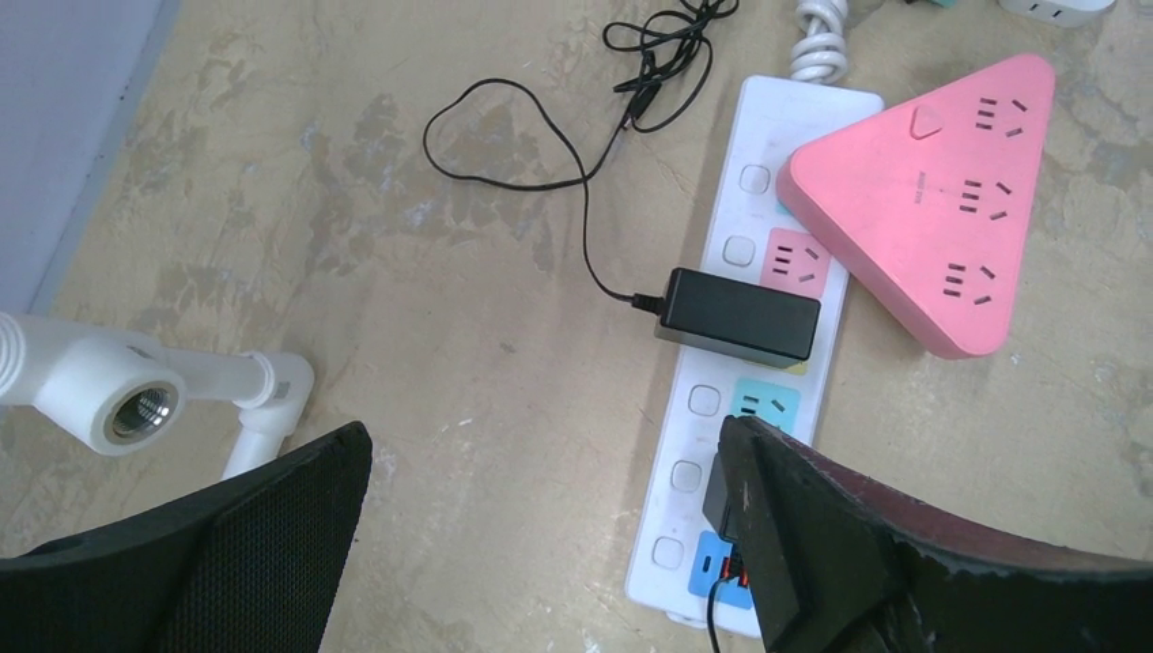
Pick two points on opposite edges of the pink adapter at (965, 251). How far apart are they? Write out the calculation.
Real span ≈ 12.4 cm
Endpoints: (903, 104), (1004, 341)
Span in the image = √((1004 − 903)² + (341 − 104)²) = 258 px
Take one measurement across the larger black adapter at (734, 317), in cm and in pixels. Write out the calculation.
Real span ≈ 7.2 cm
Endpoints: (661, 300), (813, 337)
Span in the image = √((813 − 661)² + (337 − 300)²) = 156 px
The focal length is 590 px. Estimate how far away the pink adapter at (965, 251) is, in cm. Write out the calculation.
Depth = focal length × real span ÷ span in the image = 590 × 12.4 ÷ 258 = 28.4 cm
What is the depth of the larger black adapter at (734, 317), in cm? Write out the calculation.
Depth = focal length × real span ÷ span in the image = 590 × 7.2 ÷ 156 = 27.2 cm
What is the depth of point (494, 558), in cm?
35.5
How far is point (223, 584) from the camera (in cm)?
8.7
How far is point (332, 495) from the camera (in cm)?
12.2
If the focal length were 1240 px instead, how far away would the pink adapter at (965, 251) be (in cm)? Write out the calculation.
Depth = focal length × real span ÷ span in the image = 1240 × 12.4 ÷ 258 = 59.6 cm
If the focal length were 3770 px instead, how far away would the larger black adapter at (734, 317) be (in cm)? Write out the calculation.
Depth = focal length × real span ÷ span in the image = 3770 × 7.2 ÷ 156 = 174.0 cm
